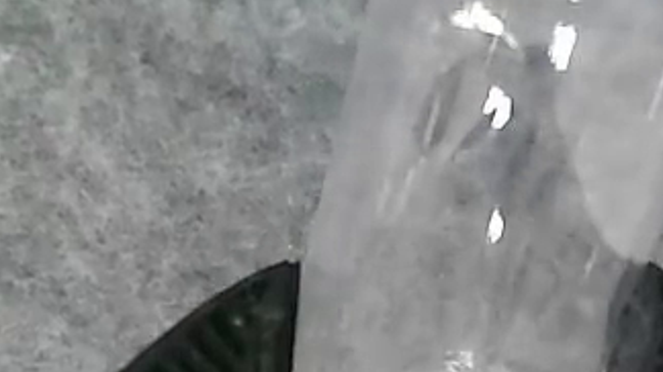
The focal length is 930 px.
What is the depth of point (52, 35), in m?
0.12
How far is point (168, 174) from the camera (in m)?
0.13
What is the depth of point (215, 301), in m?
0.12
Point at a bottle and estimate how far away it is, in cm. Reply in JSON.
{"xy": [533, 80], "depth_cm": 12.2}
